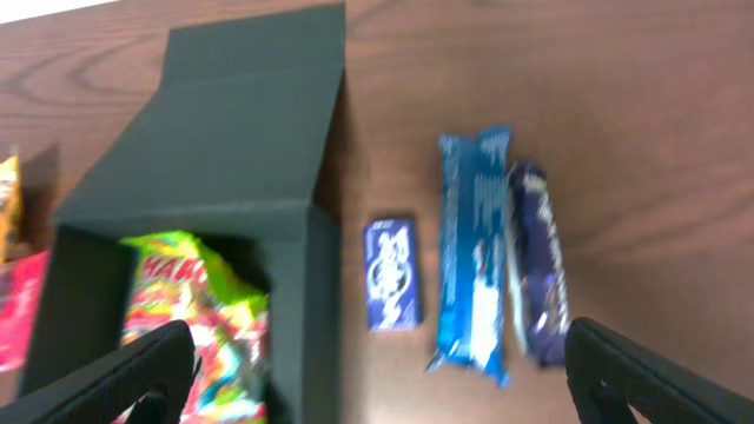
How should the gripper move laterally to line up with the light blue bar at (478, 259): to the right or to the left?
right
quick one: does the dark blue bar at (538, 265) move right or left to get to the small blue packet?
left
